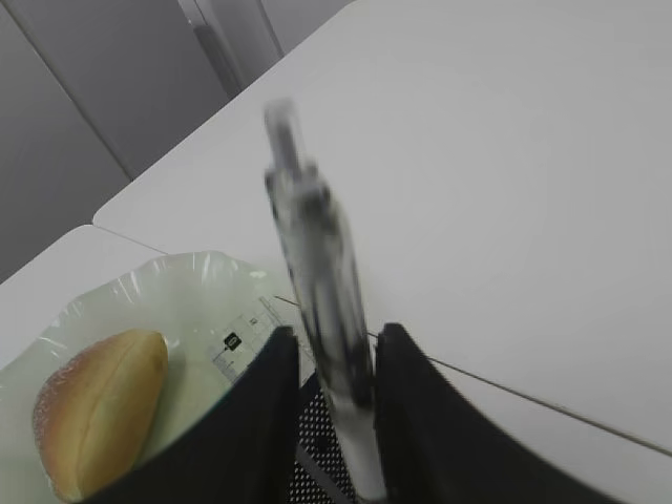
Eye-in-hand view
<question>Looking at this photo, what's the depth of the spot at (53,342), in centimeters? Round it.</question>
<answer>39</answer>
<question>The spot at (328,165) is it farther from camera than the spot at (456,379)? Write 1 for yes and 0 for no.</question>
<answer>1</answer>
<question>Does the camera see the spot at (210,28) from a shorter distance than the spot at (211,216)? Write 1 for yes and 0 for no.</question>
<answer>0</answer>
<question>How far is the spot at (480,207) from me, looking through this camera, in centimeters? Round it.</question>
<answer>40</answer>
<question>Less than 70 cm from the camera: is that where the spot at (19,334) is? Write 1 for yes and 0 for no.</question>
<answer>1</answer>
